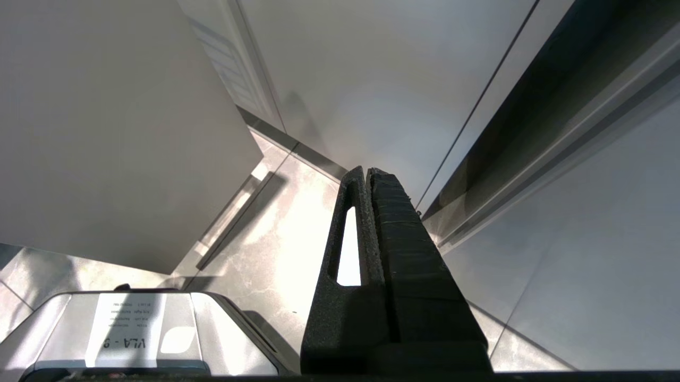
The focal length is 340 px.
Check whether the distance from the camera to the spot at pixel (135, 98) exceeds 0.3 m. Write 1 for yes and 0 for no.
1
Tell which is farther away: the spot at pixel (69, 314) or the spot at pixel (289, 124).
spot at pixel (289, 124)
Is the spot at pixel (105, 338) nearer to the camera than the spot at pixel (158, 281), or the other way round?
spot at pixel (105, 338)
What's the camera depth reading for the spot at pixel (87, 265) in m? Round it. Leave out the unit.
0.77
